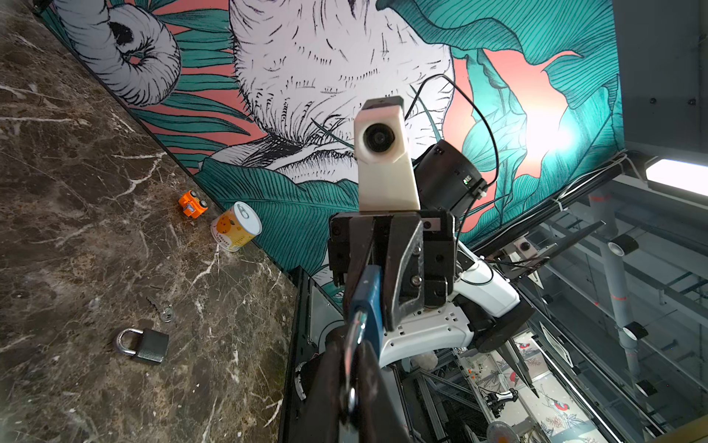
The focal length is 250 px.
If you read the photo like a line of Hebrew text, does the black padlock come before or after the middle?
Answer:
after
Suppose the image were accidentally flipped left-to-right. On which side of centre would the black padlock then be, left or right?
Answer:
right
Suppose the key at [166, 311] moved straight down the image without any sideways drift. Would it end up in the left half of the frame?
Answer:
yes
